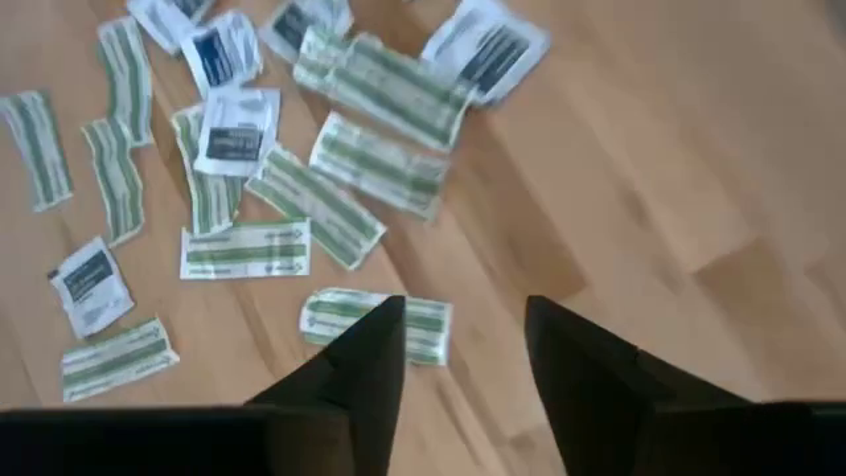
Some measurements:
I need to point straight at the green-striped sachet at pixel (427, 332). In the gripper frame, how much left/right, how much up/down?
It's 1.3 centimeters left and 7.7 centimeters down in the gripper's frame.
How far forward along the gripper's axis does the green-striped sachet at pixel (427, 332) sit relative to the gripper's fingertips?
Close to 10.7 centimeters.
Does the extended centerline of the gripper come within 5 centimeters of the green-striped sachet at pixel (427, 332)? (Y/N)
N
